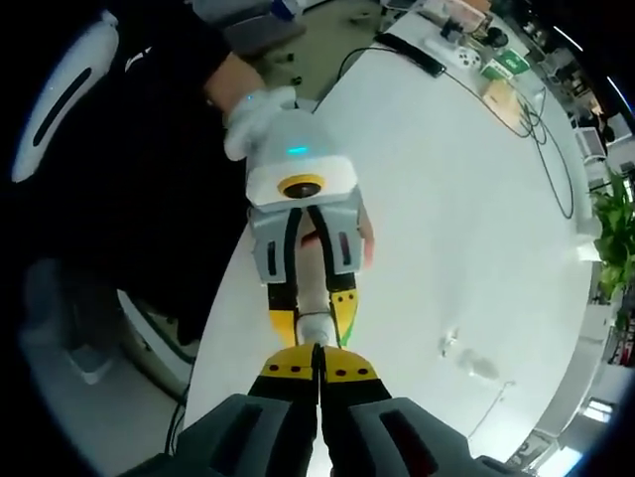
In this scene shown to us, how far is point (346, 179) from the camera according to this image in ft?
0.409

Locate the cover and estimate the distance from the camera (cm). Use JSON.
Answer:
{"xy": [451, 344], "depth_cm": 24.7}

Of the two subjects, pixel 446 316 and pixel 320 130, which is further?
pixel 446 316

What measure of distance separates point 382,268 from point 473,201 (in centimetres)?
19.1

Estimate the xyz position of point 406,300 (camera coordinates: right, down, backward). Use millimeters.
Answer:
(102, 69, -247)

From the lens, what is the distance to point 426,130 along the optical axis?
0.269m

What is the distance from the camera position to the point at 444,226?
25.8 cm

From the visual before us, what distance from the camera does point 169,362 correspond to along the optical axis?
0.256 m

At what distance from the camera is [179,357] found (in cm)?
25.9

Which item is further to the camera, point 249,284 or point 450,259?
point 450,259

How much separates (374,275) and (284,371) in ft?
0.607

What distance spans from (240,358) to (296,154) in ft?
0.784

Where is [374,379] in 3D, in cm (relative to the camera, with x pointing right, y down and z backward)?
(2.0, 5.3, -7.1)

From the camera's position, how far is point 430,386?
0.240 metres

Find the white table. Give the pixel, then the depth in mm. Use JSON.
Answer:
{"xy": [476, 220], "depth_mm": 264}

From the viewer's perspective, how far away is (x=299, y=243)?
0.232 meters

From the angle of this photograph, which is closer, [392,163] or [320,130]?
[320,130]

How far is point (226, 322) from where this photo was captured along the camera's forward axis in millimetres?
221

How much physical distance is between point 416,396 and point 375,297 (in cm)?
18.1

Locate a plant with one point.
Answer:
(615, 238)
